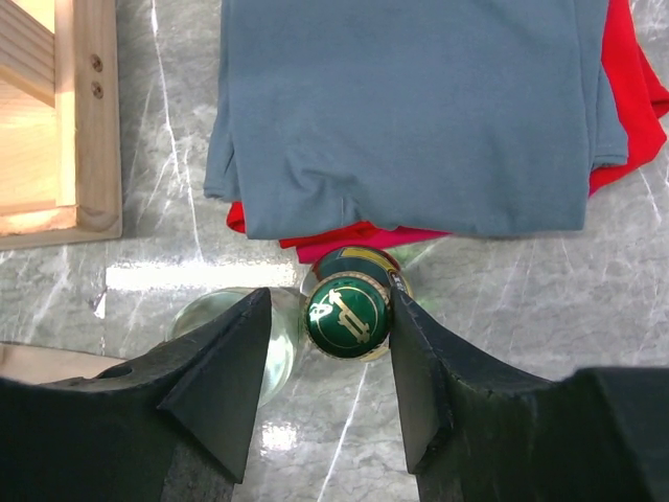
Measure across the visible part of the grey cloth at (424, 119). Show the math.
Physical size ~ 27.2 cm
Edges: (216, 119), (617, 119)
Size in the image = 617 - 216 = 401 px
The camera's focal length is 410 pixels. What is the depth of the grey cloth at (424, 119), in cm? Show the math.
Depth = focal length * physical size / size in the image = 410 * 27.2 / 401 = 27.8 cm
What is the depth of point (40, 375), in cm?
31.5
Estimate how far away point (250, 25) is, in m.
0.284
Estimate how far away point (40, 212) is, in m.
0.275
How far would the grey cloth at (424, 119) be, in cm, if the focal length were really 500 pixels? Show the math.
Depth = focal length * physical size / size in the image = 500 * 27.2 / 401 = 33.9 cm
